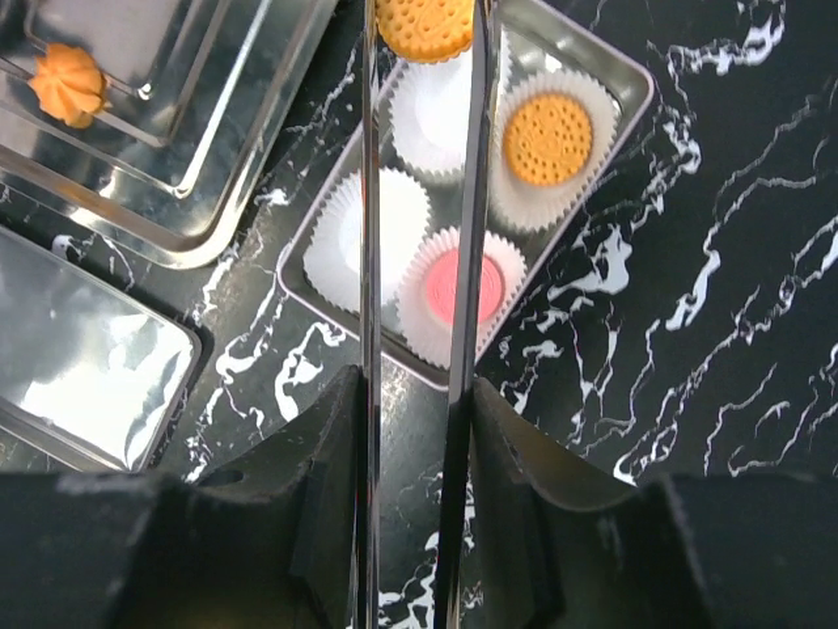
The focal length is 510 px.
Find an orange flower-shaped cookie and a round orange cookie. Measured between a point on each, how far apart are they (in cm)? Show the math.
Orange flower-shaped cookie: pixel (68, 81), depth ≈ 30.2 cm
Round orange cookie: pixel (547, 136), depth ≈ 28.4 cm
Difference in the image plane ≈ 28.4 cm
Depth difference = 30.2 - 28.4 = 1.8 cm
Total distance = sqrt(difference in the image plane^2 + depth difference^2) = sqrt(28.4^2 + 1.8^2) = 28.5 cm
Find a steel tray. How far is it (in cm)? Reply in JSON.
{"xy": [545, 42], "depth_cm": 27.3}
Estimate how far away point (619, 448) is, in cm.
32.1
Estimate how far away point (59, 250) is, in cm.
32.9
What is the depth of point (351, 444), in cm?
11.4
